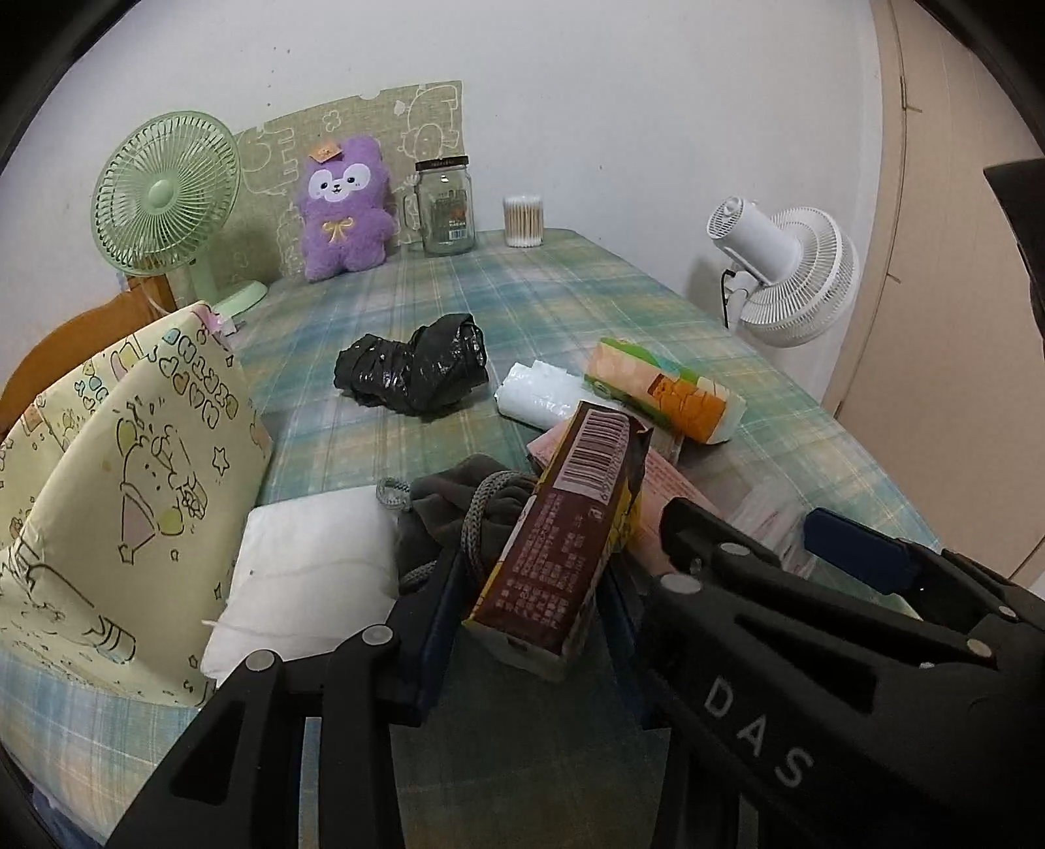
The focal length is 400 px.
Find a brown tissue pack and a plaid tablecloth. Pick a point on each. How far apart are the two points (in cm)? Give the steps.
Brown tissue pack: at (556, 543), depth ≈ 8.9 cm
Plaid tablecloth: at (523, 301), depth ≈ 34.0 cm
Offset across the image ≈ 15.8 cm
Depth offset = 34.0 − 8.9 = 25.1 cm
Straight-line distance = √(offset across the image² + depth offset²) = √(15.8² + 25.1²) = 29.7 cm
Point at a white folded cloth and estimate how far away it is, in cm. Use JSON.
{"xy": [307, 569], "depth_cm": 11.2}
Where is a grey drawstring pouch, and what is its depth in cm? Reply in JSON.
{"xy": [451, 516], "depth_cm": 12.5}
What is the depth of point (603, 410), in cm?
11.4
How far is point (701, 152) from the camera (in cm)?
54.0
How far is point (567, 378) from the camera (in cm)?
20.3
